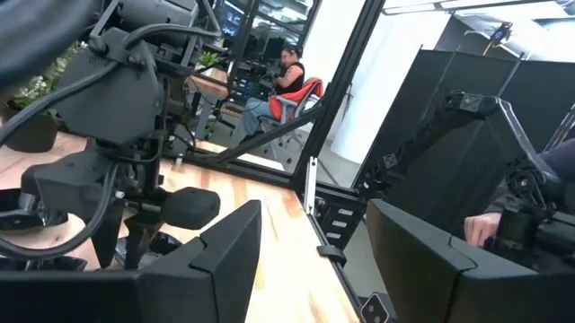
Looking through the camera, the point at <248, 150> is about 28.6 inches away.
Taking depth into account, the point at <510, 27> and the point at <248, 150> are 146.1 inches apart.
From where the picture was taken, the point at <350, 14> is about 152.4 inches away.
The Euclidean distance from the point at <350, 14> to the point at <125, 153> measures 166.9 inches.
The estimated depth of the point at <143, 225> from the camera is 11.5 inches.
